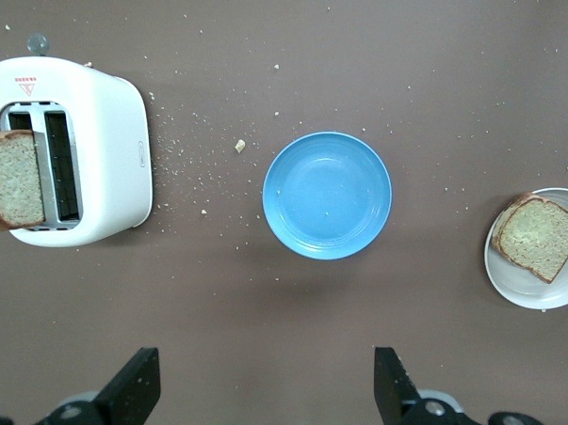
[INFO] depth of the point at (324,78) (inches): 21.8
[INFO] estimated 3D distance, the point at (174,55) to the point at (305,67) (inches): 7.9
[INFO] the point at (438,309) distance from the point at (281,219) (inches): 12.1
